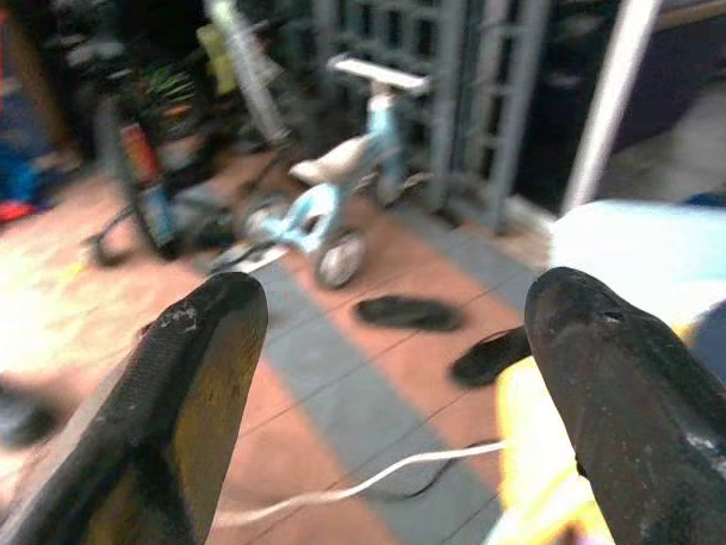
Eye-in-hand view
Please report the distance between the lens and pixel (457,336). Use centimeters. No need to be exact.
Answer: 107 cm
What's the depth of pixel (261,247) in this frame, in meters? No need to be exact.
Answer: 1.29 m
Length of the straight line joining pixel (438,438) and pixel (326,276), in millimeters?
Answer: 438 mm
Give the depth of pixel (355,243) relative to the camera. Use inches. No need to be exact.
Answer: 46 in
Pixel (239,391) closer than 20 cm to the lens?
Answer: Yes
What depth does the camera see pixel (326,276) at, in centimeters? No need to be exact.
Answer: 113 cm
